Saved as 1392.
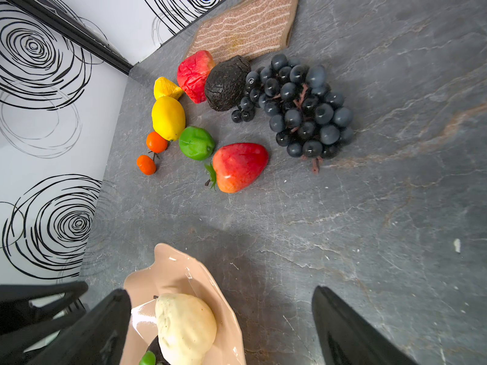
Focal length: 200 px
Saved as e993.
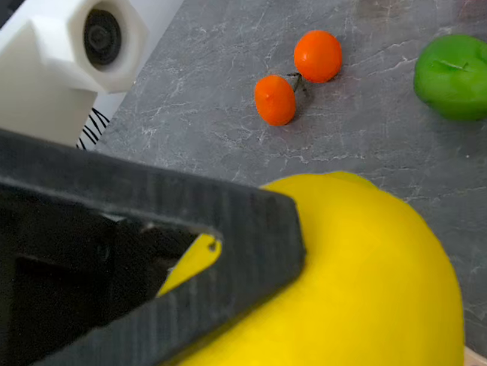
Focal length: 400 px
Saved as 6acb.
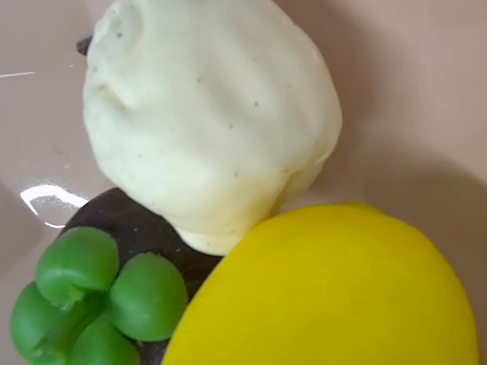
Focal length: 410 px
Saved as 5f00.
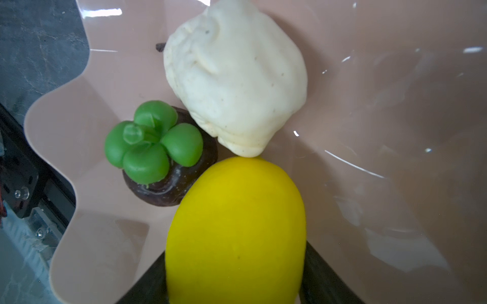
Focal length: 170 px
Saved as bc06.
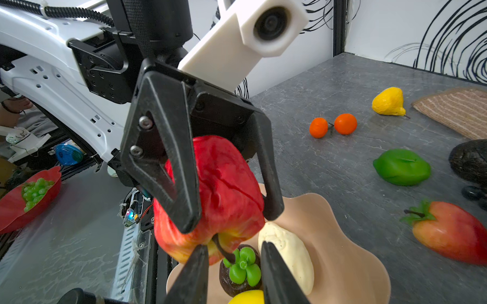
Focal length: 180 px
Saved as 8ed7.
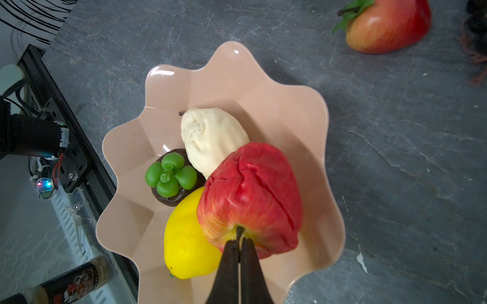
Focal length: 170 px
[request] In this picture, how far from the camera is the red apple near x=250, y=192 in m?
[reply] around 0.092 metres
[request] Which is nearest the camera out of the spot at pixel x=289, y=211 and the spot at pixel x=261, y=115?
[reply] the spot at pixel x=289, y=211
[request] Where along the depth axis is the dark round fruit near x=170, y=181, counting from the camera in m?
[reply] around 0.167 metres
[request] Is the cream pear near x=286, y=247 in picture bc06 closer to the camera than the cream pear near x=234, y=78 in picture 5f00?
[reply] no
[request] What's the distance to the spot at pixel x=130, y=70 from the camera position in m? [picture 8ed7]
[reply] around 0.304 metres
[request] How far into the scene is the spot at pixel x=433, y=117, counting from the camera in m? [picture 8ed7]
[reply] around 0.161 metres
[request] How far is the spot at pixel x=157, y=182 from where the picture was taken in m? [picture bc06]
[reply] around 0.101 metres
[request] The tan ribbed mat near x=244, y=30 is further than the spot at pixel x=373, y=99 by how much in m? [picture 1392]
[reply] around 0.126 metres
